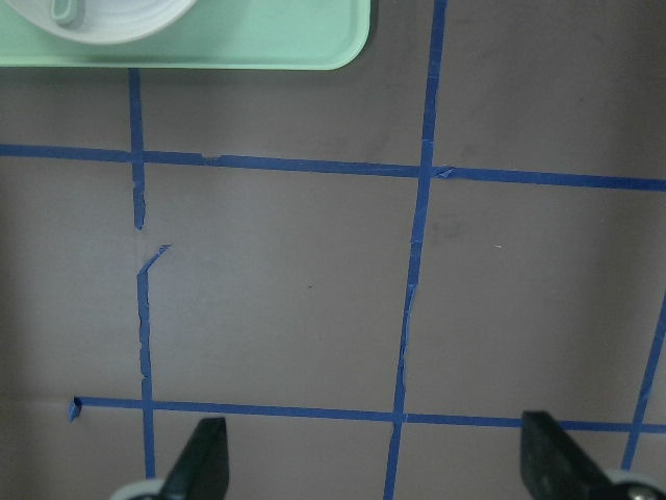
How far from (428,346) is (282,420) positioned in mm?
158

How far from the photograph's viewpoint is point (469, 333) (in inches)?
17.58

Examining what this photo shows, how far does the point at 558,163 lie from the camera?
40.6cm

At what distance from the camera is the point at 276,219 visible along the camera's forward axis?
418 millimetres

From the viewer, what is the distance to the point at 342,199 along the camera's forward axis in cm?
41.4

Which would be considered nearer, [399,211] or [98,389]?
[399,211]

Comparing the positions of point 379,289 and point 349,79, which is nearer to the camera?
point 349,79

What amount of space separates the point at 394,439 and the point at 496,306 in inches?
6.48

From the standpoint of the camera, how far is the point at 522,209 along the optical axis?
1.368 ft

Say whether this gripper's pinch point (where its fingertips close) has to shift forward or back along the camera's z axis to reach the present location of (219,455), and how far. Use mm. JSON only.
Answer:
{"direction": "back", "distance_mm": 25}

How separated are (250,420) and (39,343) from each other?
0.209 meters

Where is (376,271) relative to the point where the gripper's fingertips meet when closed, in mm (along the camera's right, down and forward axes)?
(25, -40, 270)

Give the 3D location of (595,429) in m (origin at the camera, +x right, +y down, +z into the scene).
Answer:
(0.257, 0.175, 0.474)

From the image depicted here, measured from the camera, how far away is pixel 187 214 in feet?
1.365

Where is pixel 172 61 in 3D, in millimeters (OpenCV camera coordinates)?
(-126, -148, 375)

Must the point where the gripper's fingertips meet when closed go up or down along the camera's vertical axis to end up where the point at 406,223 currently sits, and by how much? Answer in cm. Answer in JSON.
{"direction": "up", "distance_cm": 8.2}

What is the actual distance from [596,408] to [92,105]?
0.533 metres

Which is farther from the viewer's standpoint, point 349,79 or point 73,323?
point 73,323

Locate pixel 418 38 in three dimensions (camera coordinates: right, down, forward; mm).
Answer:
(67, -169, 381)

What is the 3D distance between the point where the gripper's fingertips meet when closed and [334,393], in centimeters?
31.2

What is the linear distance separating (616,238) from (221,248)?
1.140 feet

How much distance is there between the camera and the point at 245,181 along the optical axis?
40.9 cm

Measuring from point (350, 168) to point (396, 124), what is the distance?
52mm

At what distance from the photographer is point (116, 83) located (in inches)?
15.30

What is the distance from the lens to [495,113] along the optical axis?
396mm
